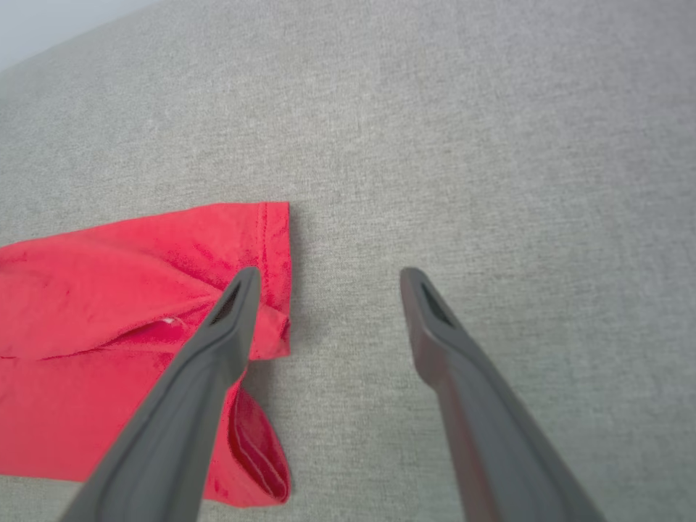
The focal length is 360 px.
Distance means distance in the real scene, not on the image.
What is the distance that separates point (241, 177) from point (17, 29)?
0.639m

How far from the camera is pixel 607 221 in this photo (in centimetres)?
16.6

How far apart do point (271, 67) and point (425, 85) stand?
112 millimetres

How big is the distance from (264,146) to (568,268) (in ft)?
0.585

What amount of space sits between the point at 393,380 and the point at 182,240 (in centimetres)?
13.7

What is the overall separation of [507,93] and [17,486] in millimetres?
378

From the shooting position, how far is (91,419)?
0.626 feet

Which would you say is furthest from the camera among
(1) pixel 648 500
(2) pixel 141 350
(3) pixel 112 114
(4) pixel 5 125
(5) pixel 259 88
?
(4) pixel 5 125

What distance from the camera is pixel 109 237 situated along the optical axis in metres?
0.214

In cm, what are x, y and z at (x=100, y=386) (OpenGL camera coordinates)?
(-14.4, -7.3, -19.5)

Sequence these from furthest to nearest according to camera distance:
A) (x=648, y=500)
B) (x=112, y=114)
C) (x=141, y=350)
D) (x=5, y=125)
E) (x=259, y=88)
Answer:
(x=5, y=125), (x=112, y=114), (x=259, y=88), (x=141, y=350), (x=648, y=500)

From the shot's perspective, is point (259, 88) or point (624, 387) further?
point (259, 88)

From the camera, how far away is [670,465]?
13.9 centimetres

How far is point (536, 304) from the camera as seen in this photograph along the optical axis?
0.162 meters

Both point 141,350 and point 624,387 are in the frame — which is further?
point 141,350

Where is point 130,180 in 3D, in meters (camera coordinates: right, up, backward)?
(-0.155, 0.057, -0.240)

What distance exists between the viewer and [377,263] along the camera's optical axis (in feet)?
0.596

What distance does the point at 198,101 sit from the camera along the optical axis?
0.828ft

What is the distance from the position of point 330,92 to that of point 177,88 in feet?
0.430

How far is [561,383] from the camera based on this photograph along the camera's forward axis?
0.153m

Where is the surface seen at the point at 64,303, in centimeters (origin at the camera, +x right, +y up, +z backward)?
(-17.3, -2.6, -20.3)

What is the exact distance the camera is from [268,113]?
230 mm
